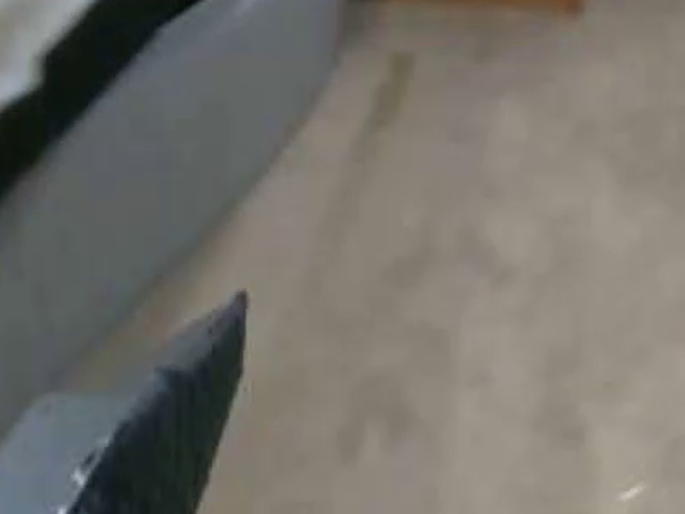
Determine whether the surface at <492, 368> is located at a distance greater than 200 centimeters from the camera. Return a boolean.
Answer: false
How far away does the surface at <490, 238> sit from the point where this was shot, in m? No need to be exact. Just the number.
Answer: 1.02
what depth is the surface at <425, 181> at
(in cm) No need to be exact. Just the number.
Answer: 113
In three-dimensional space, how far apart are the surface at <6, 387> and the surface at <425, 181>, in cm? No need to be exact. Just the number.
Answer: 54
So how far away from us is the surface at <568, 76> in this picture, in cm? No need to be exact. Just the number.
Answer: 134
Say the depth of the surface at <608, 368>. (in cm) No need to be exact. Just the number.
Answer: 83
